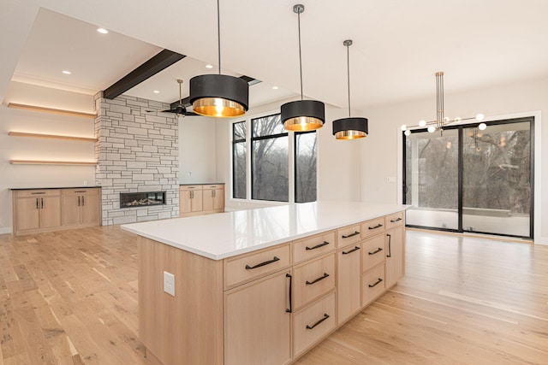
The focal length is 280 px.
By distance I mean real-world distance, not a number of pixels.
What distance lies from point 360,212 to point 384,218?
0.27 metres

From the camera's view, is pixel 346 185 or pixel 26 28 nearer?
pixel 26 28

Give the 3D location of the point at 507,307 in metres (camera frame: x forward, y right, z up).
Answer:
(2.55, 2.10, -1.13)

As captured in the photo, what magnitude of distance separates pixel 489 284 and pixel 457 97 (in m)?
3.79

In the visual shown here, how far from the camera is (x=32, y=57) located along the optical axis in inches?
186

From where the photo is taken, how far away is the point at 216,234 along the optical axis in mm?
1691

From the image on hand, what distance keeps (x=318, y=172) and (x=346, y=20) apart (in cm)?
427

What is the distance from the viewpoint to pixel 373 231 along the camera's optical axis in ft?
8.34

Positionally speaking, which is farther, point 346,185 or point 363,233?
point 346,185

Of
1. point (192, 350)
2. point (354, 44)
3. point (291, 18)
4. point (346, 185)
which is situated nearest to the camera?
point (192, 350)

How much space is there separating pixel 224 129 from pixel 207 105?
23.8 ft

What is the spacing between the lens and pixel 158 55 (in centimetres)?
451

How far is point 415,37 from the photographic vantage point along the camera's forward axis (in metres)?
3.19

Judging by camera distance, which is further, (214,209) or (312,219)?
(214,209)

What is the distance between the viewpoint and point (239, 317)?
1.41 meters

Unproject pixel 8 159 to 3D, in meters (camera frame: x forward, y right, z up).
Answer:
(5.84, -5.46, 0.48)

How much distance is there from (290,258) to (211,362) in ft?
2.16

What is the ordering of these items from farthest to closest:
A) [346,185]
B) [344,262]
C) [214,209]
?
[214,209] → [346,185] → [344,262]

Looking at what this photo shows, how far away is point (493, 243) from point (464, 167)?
1455 millimetres

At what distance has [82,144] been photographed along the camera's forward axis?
6.71 m

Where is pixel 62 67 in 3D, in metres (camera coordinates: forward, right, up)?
(5.16, -3.84, 2.10)

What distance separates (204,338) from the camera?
1408 mm

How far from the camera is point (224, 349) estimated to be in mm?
1356
